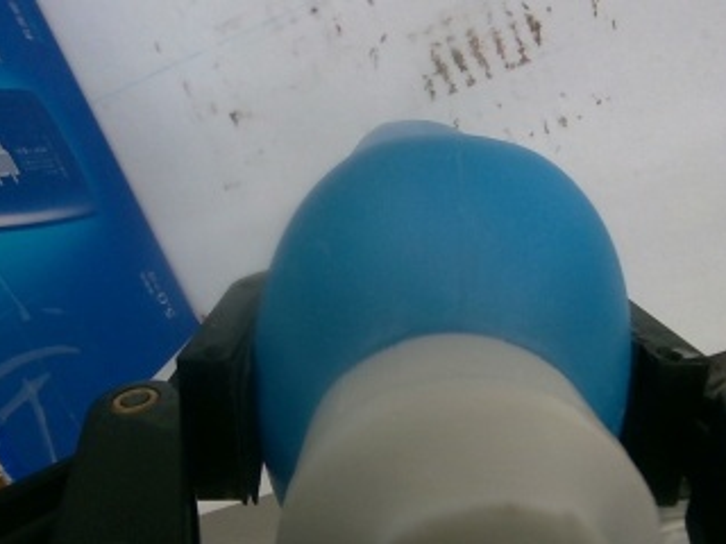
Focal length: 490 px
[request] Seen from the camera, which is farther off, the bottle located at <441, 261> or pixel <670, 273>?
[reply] That's pixel <670, 273>.
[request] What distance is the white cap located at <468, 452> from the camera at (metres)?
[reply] I'd say 0.049 m.
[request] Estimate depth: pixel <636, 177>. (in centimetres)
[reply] Roughly 30.0 cm from the viewpoint.
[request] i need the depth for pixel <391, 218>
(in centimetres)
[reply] Somewhere near 7.5 cm.
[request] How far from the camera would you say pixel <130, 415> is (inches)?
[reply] Around 2.6 in.
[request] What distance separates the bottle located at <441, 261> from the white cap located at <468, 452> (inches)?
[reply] Roughly 1.2 in in a straight line.
